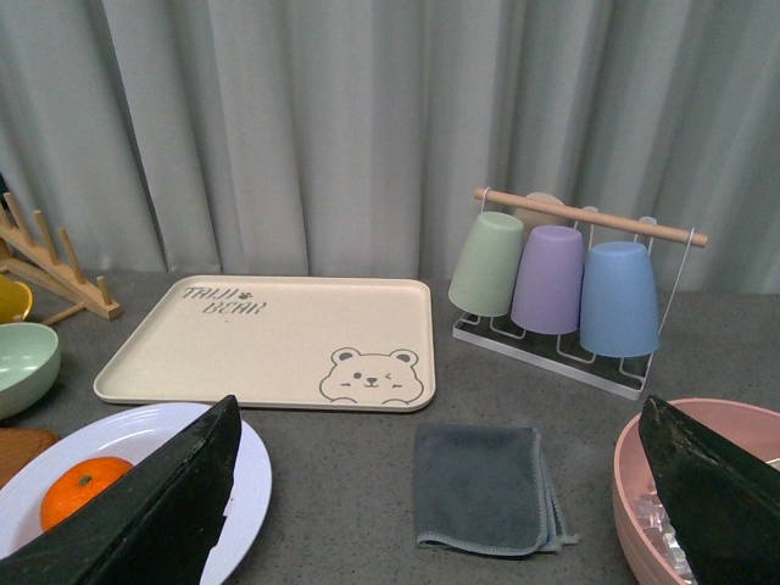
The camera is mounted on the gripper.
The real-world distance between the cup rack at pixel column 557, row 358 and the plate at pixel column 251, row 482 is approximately 37.9 cm.
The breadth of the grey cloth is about 12.4 cm.
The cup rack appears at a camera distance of 59.1 cm.
